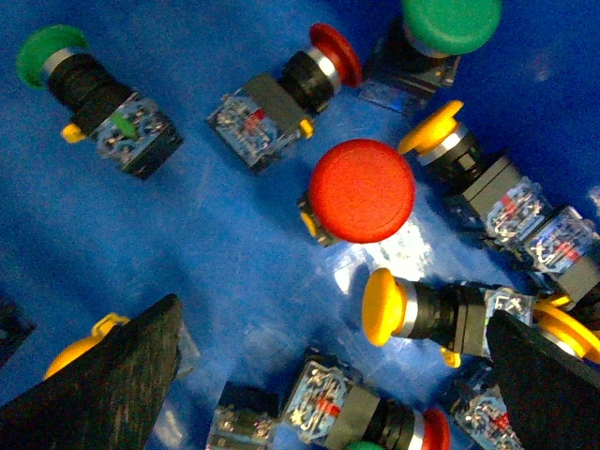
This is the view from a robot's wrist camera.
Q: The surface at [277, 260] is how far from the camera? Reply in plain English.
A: The surface at [277, 260] lies at roughly 8.0 inches from the camera.
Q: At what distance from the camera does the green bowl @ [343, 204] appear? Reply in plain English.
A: I can't tell, because I don't see any green bowl.
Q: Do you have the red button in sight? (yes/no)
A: Yes
